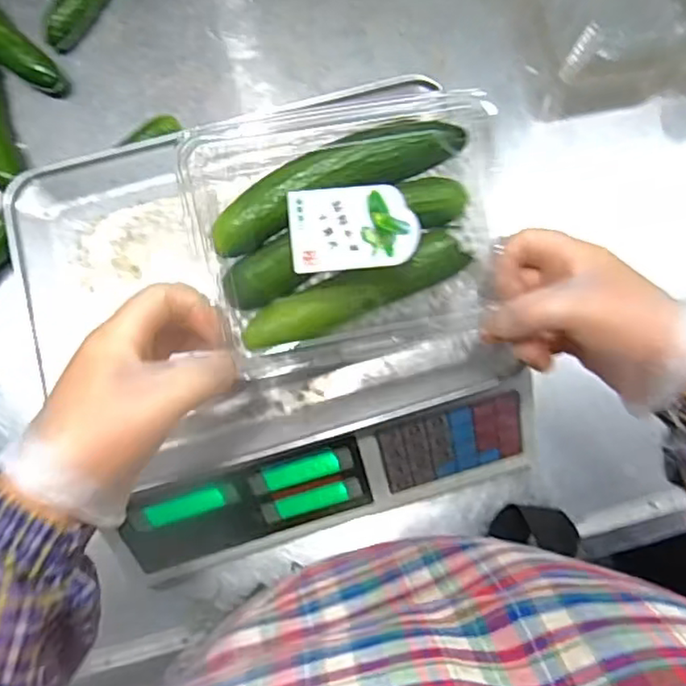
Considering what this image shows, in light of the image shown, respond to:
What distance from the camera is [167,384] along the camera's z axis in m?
0.31

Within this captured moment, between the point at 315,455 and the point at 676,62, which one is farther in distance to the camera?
the point at 676,62

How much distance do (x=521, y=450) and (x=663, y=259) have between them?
2.367 feet

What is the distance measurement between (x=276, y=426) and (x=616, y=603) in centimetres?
25.4

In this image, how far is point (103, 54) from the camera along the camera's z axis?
0.62m

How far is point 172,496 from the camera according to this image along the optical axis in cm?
45.6

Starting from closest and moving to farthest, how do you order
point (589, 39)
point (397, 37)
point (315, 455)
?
point (315, 455) → point (589, 39) → point (397, 37)

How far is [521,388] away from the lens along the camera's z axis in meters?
0.46

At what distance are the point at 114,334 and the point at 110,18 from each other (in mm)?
451

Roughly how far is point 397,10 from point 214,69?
0.19 meters

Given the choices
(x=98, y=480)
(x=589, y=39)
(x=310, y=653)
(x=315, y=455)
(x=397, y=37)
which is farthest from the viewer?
(x=397, y=37)

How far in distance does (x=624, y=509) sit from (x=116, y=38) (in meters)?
0.64

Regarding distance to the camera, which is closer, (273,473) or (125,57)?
(273,473)

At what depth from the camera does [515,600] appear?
0.25m

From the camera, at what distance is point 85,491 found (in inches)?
11.60

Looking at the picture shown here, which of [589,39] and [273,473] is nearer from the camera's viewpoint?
[273,473]

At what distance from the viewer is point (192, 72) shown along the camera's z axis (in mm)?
616

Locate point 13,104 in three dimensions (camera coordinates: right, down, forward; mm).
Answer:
(-308, -224, 608)

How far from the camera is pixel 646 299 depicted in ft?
1.03

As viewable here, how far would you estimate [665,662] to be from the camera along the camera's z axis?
205mm

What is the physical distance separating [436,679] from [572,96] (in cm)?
54.2

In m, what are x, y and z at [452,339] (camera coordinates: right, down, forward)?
(0.077, -0.002, 0.438)

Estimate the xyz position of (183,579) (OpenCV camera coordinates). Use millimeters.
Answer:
(-124, 185, 509)
